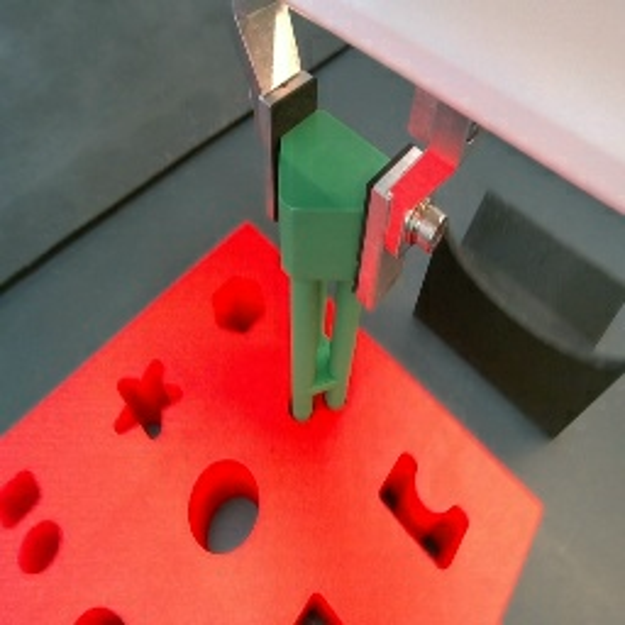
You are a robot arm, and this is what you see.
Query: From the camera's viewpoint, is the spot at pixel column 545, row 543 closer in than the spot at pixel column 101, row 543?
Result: No
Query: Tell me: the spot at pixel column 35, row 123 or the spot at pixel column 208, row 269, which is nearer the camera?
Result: It's the spot at pixel column 208, row 269.
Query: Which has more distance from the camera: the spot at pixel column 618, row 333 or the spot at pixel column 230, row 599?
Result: That's the spot at pixel column 618, row 333.
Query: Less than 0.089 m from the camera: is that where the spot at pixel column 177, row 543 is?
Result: No
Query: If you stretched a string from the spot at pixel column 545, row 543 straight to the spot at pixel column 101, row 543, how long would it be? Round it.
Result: Roughly 0.25 m in a straight line.
